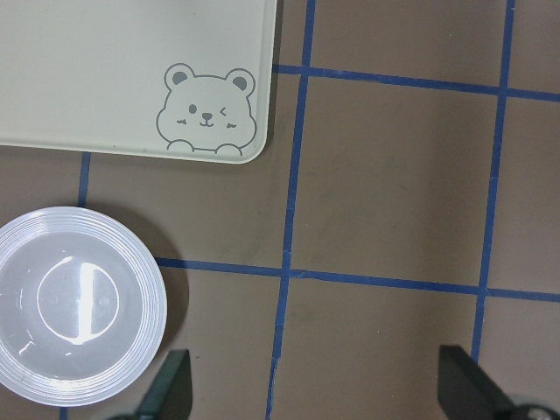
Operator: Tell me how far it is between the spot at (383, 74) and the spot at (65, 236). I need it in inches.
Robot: 16.2
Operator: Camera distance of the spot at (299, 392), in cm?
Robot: 49.3
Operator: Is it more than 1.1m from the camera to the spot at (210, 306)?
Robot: No.
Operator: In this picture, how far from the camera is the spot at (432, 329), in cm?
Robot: 49.3
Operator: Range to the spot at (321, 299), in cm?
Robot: 48.9
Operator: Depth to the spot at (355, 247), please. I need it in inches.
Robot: 19.2
